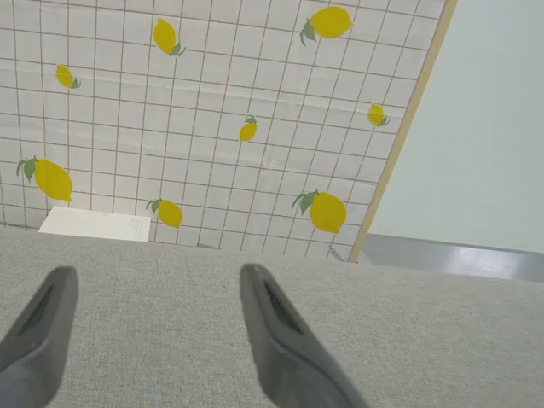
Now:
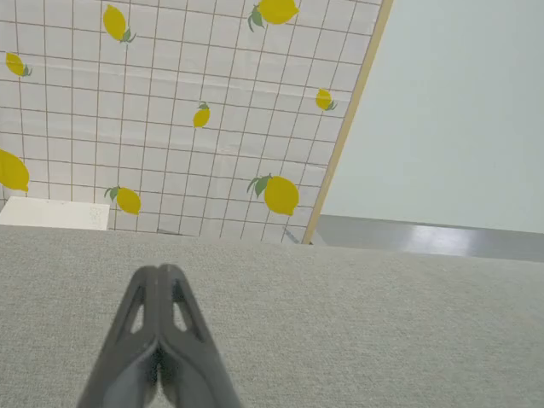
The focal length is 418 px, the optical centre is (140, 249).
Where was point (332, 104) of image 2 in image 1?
[384, 120]
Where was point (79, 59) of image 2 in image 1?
[128, 72]
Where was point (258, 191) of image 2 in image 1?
[304, 208]
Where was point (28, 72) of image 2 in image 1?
[77, 84]
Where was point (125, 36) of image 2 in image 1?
[175, 49]
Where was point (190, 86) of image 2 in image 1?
[238, 100]
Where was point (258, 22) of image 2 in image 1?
[311, 36]
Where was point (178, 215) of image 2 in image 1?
[220, 229]
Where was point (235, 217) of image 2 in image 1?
[279, 233]
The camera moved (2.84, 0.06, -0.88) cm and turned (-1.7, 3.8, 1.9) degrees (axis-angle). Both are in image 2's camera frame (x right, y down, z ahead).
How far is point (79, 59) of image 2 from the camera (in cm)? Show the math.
In image 1: (128, 72)
Lens distortion: small
With the camera's turn undone = (128, 72) rotated by (1.7, -3.8, -1.9) degrees = (94, 57)
Parallax in x = 94 - 79 = 15 px
Pixels from centre = 94 - 140 = -46 px
Depth = (focal length * move right - pixels from centre * move ahead) / parallax = (418 * 2.84 - (-46) * (-0.88)) / 15 = (1187.12 - 40.48) / 15 = 1146.64 / 15 = 76.4 cm
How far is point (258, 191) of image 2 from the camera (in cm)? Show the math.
In image 1: (304, 208)
Lens distortion: small
With the camera's turn undone = (304, 208) rotated by (1.7, -3.8, -1.9) degrees = (272, 192)
Parallax in x = 272 - 258 = 14 px
Pixels from centre = 272 - 140 = 132 px
Depth = (focal length * move right - pixels from centre * move ahead) / parallax = (418 * 2.84 - 132 * (-0.88)) / 14 = (1187.12 - (-116.16)) / 14 = 1303.28 / 14 = 93.1 cm
